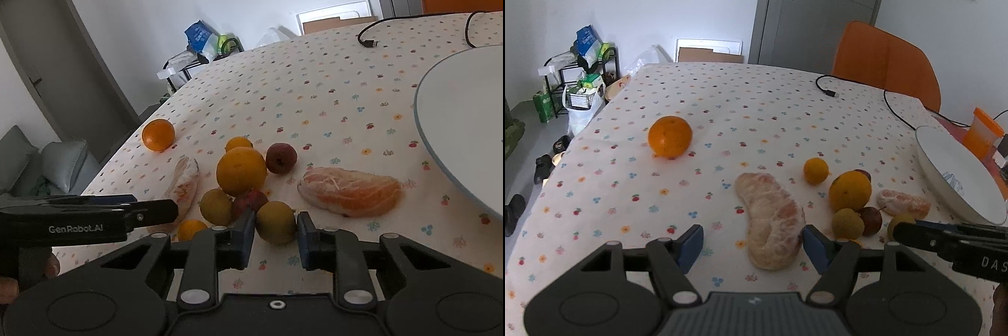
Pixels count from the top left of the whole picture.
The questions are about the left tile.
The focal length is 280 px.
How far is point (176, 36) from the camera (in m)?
1.987
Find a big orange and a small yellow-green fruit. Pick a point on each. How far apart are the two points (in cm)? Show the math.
Big orange: pixel (240, 170), depth ≈ 19.9 cm
Small yellow-green fruit: pixel (276, 221), depth ≈ 13.3 cm
Gap in the image plane ≈ 3.3 cm
Depth gap = 19.9 − 13.3 = 6.6 cm
Straight-line distance = √(gap in the image plane² + depth gap²) = √(3.3² + 6.6²) = 7.4 cm
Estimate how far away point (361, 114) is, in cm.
24.3
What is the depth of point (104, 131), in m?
2.317
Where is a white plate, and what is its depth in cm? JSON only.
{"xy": [493, 112], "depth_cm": 17.1}
